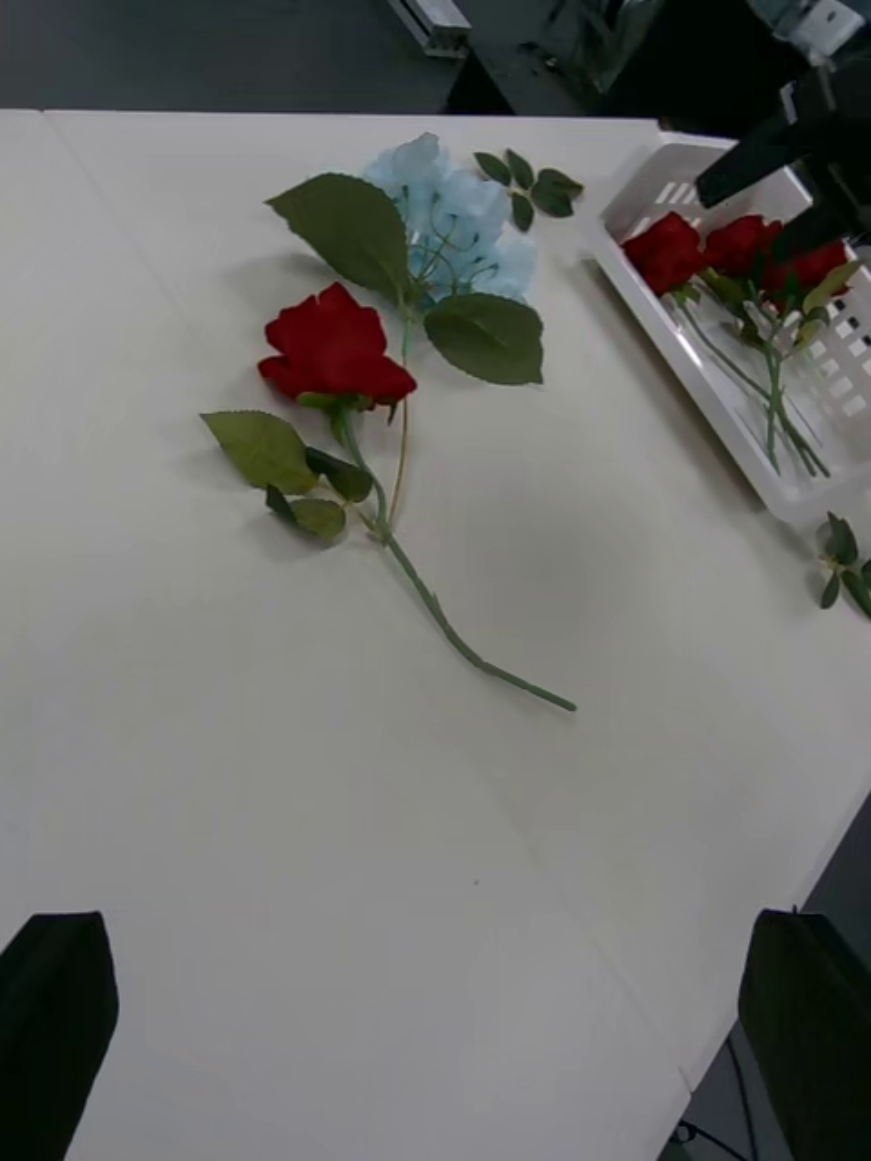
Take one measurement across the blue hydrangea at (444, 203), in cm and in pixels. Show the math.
Actual span ≈ 11.5 cm
Edge pixels: (416, 141), (485, 291)
Span in pixels = √((485 - 416)² + (291 - 141)²) = 165 px
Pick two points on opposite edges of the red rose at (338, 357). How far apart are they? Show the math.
Actual span ≈ 7.5 cm
Edge pixels: (278, 391), (383, 333)
Span in pixels = √((383 - 278)² + (391 - 333)²) = 120 px
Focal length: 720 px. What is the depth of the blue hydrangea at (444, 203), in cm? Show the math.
Distance = focal length × actual span / span in pixels = 720 × 11.5 / 165 = 50.2 cm
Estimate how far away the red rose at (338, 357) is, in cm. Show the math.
Distance = focal length × actual span / span in pixels = 720 × 7.5 / 120 = 45.0 cm
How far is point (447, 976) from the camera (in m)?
0.352
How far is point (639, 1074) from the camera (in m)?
0.375
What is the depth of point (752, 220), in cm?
73.3
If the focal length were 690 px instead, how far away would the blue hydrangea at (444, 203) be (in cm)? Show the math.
Distance = focal length × actual span / span in pixels = 690 × 11.5 / 165 = 48.1 cm
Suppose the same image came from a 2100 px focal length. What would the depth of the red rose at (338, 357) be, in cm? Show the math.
Distance = focal length × actual span / span in pixels = 2100 × 7.5 / 120 = 131.2 cm
